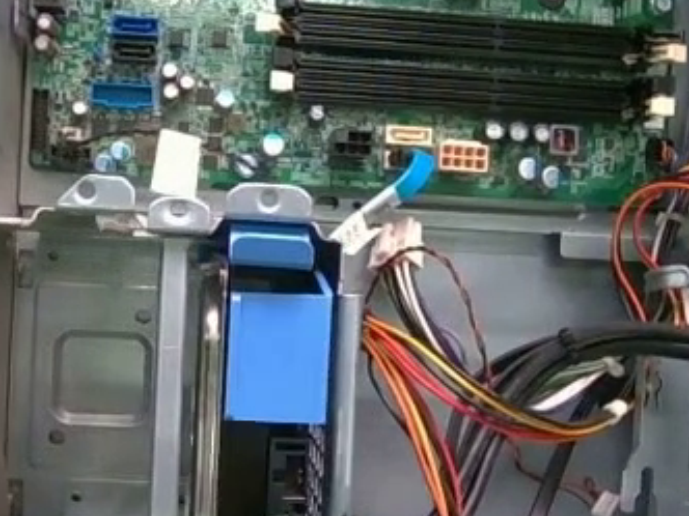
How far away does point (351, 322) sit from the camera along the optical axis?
0.596 ft

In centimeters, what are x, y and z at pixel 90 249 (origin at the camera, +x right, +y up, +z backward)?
(-9.9, 0.3, -31.0)

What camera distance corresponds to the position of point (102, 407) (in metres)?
0.314

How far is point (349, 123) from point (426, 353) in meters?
0.098

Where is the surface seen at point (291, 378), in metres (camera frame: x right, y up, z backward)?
(-0.011, -0.025, -0.169)

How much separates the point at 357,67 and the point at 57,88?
0.369 feet

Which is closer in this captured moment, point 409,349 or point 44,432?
point 409,349

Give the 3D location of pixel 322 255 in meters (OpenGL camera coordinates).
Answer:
(-0.005, 0.000, -0.177)

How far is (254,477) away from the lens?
172mm

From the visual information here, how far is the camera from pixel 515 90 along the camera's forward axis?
0.321m

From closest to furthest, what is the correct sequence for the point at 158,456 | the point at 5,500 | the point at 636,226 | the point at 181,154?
the point at 158,456 < the point at 181,154 < the point at 5,500 < the point at 636,226

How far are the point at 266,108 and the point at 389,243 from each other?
2.72 inches

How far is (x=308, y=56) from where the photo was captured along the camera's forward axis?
30.6 centimetres

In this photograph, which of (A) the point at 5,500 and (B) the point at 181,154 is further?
(A) the point at 5,500

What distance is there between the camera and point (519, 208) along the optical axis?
0.337 meters

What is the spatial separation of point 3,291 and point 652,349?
0.221 metres

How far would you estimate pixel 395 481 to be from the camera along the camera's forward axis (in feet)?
1.089

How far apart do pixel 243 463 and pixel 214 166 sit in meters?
0.157

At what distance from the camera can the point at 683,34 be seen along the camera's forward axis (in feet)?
1.065

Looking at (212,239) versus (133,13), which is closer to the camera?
(212,239)

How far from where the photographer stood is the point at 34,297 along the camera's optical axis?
1.008ft

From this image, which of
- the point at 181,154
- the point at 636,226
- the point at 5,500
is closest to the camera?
the point at 181,154

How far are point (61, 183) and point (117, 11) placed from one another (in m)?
0.068
